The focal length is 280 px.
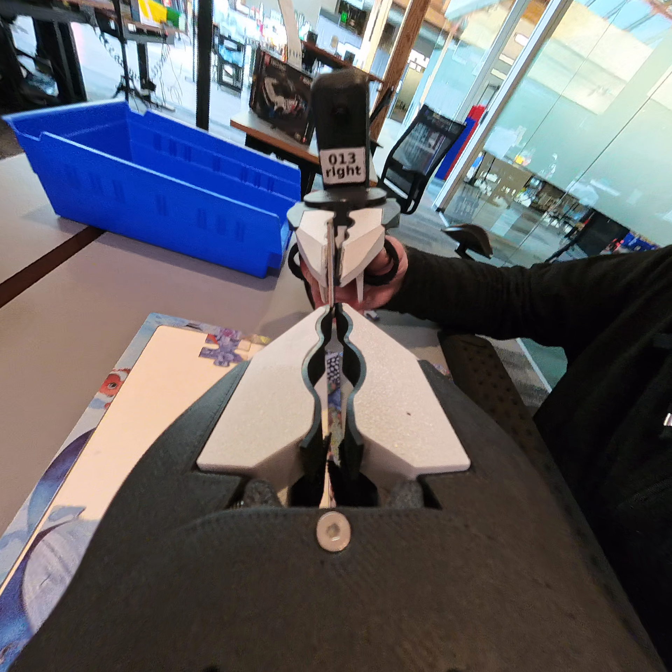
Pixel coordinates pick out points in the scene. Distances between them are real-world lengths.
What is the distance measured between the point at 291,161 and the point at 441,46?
5557mm

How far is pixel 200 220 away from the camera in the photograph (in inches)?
13.63

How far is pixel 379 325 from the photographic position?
0.433 metres

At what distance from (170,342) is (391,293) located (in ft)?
0.785

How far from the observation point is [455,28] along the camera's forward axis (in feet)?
15.167

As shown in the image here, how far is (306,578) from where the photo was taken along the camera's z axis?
4.4 cm

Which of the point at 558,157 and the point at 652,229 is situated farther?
the point at 558,157

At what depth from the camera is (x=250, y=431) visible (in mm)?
71

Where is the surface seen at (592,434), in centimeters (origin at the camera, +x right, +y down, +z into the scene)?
(29.4, 11.3, 32.2)

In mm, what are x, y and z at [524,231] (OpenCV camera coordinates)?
(2131, -1183, 3182)

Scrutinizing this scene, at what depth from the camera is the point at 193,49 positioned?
370.7cm

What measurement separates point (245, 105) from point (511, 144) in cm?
368.7

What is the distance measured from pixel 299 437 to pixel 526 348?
2597 mm

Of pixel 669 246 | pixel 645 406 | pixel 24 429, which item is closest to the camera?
pixel 24 429

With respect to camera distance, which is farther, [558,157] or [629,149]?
[558,157]

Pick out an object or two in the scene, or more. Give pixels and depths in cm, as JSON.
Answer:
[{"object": "blue bin", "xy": [152, 189], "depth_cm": 32.0}, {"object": "puzzle board", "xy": [156, 382], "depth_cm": 25.5}, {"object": "grey table", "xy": [91, 287], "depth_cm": 30.1}]

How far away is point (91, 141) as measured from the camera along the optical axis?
0.384 m

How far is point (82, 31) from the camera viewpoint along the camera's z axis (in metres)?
3.330
